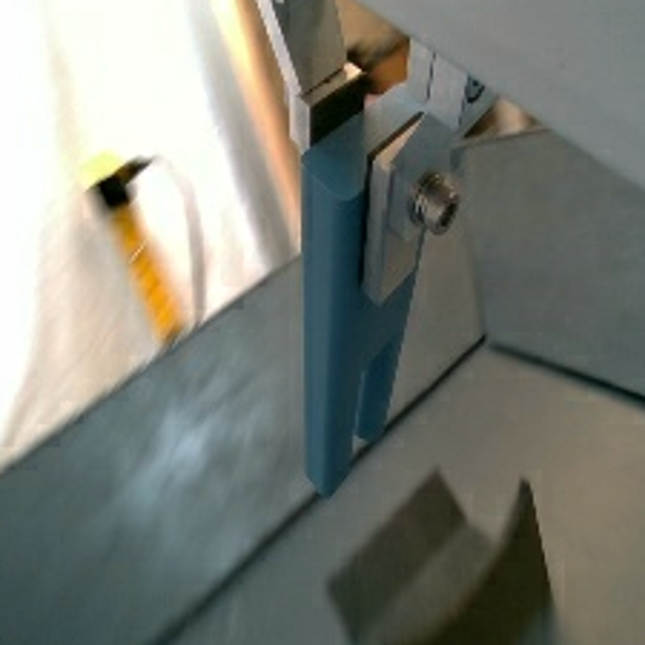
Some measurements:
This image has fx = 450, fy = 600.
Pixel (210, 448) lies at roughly 48 centimetres from the camera.
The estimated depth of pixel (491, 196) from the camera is 60 centimetres.
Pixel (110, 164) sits 50 centimetres from the camera.
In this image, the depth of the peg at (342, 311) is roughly 14 centimetres.
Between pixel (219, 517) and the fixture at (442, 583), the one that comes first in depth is the fixture at (442, 583).
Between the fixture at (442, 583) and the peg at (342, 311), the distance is 26 centimetres.
